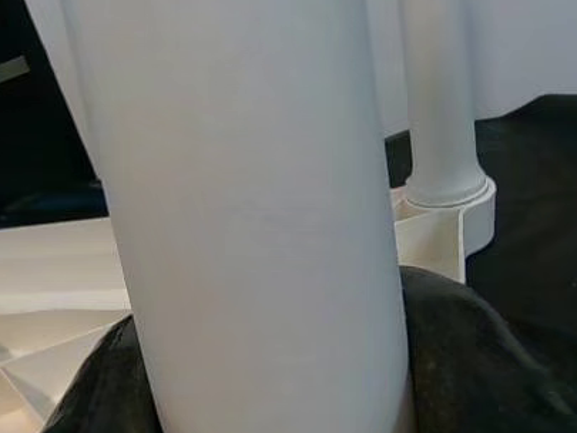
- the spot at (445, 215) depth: 36.5 cm
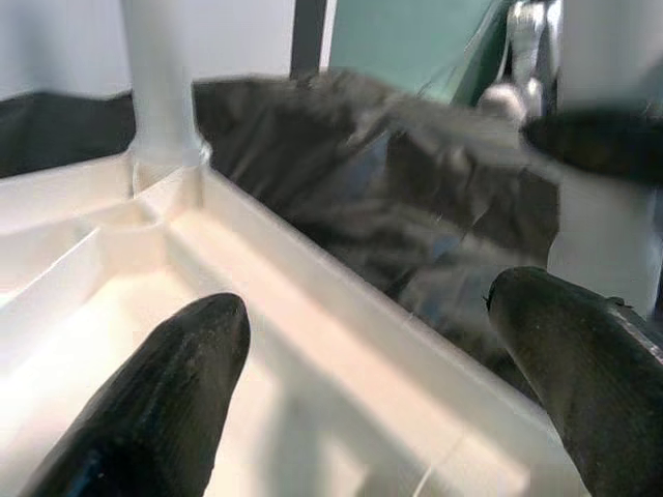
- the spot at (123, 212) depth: 25.2 cm
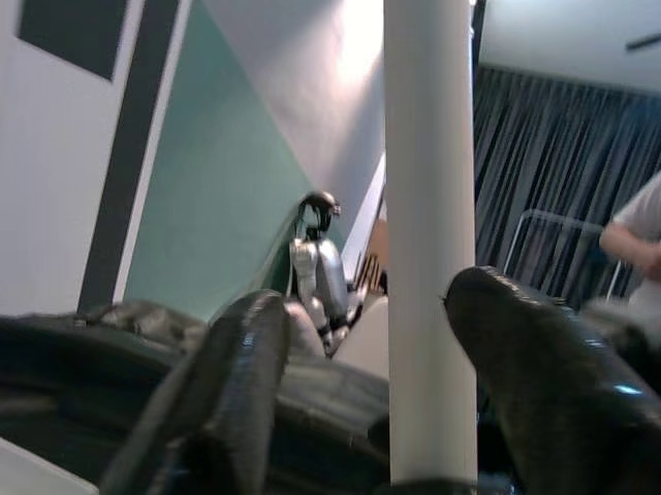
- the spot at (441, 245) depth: 11.1 cm
